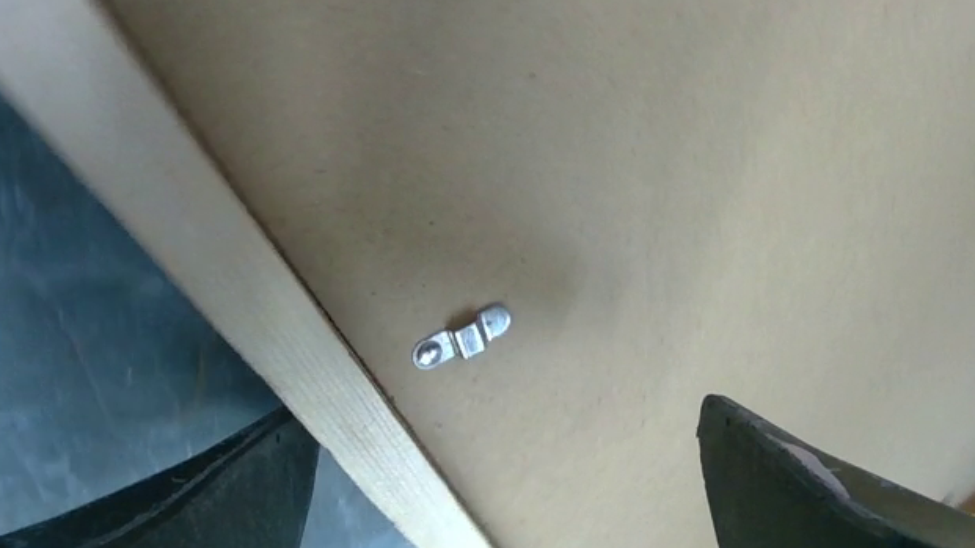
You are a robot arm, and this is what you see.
Down or up: in the picture, where is the brown backing board at pixel (774, 162) compared with the small metal clip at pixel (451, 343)?
Up
The small metal clip left of gripper?
Yes
What horizontal direction, left or right, takes the small metal clip to the brown backing board at pixel (774, 162) in this picture?
Right
